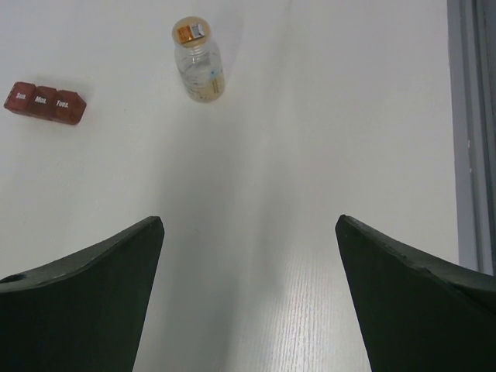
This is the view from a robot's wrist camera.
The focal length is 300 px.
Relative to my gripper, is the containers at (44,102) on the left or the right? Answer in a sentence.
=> To bring the tool in line with the containers, nudge it left.
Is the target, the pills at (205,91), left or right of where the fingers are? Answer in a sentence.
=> In this image, the pills sit on the gripper's left.
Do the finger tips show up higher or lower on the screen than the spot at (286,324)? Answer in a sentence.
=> The finger tips are higher in the camera image.
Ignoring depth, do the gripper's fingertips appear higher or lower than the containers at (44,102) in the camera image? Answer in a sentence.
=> In the camera image, the gripper's fingertips appear lower than the containers at (44,102).
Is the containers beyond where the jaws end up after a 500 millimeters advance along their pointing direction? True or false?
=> False.
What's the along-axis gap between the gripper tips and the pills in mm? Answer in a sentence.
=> Projected onto the approach axis, the distance from the fingertips to the pills comes to 236 millimeters.
